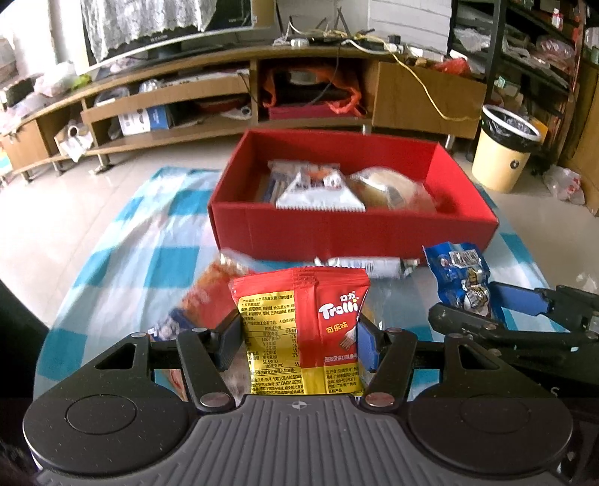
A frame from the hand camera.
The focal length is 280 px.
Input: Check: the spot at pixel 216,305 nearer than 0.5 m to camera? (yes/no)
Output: yes
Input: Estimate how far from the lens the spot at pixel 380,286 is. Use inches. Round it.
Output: 10 in.
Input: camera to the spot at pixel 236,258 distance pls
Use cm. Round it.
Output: Close to 25 cm.
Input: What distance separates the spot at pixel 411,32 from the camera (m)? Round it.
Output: That's 0.87 m.
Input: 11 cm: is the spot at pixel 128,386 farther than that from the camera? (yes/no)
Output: no
